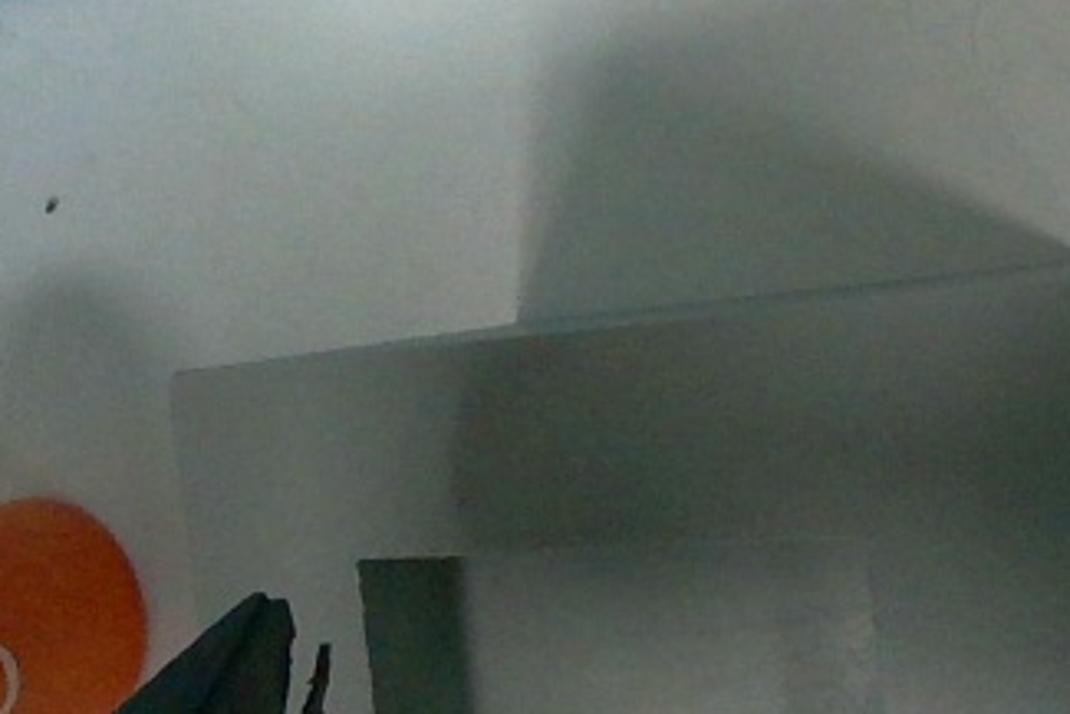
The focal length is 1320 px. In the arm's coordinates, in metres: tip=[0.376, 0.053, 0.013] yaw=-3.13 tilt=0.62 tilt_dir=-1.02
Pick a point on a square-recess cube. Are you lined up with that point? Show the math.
Square-recess cube: pixel (959, 491)
Going straight down, the gripper lands at: (811, 572)
Offset right in the picture ≈ 0.013 m
Offset up in the picture ≈ 0.008 m
Picture right, in the arm's axes = (cos(yaw), sin(yaw)) = (cos(-3.13), sin(-3.13)) = (-1.000, -0.012)
Picture up, in the arm's axes = (-sin(yaw), cos(yaw)) = (0.012, -1.000)
Move = offset right * picture right + offset up * picture up = 0.013 * (-1.000, -0.012) + 0.008 * (0.012, -1.000) = (-0.013, -0.008) m
Goal = tip + move = (0.376, 0.053) + (-0.013, -0.008) = (0.363, 0.045) m
Distance to move = sqrt((-0.013)^2 + (-0.008)^2) = 0.015 m
Lined up (within 0.02 m)? 0.015 < 0.02, so yes
